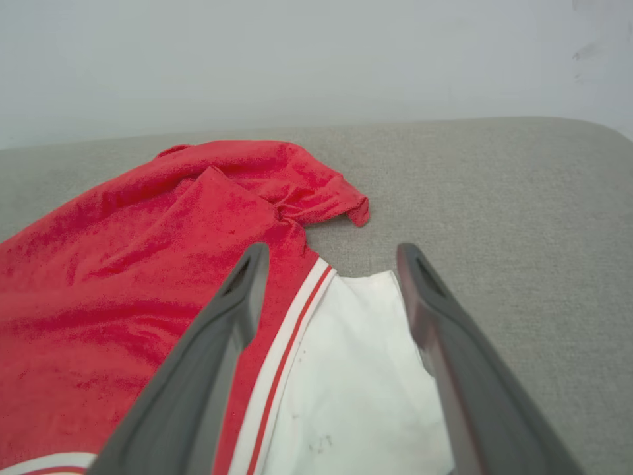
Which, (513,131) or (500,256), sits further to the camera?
(513,131)

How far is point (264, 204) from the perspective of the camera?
269 millimetres

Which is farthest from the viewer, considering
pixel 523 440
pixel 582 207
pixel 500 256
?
pixel 582 207

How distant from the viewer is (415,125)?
402mm

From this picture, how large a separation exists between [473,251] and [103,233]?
1.062 feet

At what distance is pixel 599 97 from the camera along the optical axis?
0.499 m

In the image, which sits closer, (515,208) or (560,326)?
(560,326)

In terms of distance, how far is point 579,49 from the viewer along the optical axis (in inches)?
17.82

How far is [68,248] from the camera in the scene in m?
0.294

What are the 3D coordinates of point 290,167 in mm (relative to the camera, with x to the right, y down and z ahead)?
(-25, -69, 320)

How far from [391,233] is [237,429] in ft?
0.587

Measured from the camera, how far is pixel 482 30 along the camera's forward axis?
45.5cm

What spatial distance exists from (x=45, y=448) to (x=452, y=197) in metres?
0.349

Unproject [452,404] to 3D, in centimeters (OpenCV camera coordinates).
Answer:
(2.9, 3.5, 6.6)

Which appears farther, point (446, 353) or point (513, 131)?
point (513, 131)

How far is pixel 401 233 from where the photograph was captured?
269 millimetres

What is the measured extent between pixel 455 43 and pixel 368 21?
13.7cm

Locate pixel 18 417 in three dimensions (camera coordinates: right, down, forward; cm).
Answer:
(-19.1, 11.6, 20.4)

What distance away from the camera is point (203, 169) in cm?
32.0

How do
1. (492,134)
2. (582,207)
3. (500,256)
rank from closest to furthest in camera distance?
1. (500,256)
2. (582,207)
3. (492,134)

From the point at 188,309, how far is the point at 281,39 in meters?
0.448

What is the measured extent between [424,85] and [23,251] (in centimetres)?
56.6

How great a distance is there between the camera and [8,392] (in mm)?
212
